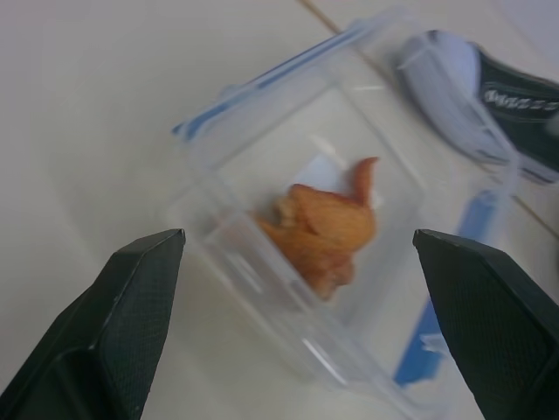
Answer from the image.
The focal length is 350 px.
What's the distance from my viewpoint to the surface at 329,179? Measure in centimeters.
18.2 centimeters
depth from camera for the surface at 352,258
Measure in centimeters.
16.2 centimeters
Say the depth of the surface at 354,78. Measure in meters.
0.219 meters
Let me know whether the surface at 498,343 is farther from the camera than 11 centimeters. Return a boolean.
false
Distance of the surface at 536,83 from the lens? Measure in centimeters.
26.1 centimeters
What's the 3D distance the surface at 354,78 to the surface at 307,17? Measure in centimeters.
4.8 centimeters
